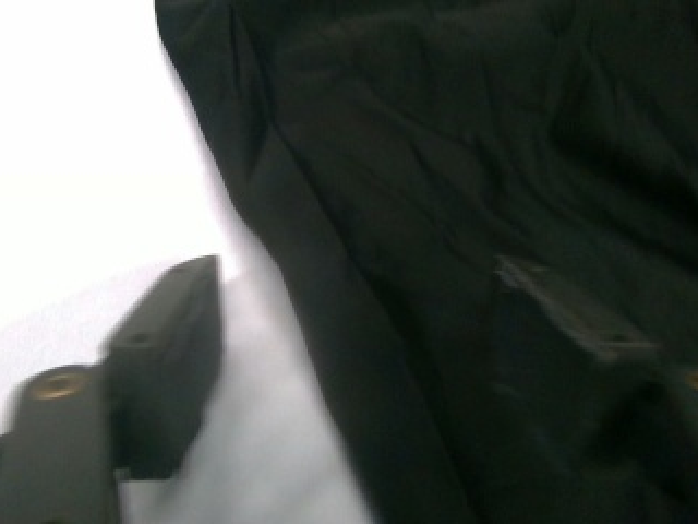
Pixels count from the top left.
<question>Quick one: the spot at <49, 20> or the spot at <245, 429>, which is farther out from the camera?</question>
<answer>spot at <49, 20></answer>
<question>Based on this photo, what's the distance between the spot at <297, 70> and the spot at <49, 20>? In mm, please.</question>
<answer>71</answer>
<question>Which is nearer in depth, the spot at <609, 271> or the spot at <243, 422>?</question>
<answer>spot at <243, 422></answer>
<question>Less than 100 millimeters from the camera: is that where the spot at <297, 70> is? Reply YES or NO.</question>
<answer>NO</answer>
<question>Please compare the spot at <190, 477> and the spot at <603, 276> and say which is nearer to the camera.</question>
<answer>spot at <190, 477></answer>
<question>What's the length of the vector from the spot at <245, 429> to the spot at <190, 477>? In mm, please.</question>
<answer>14</answer>
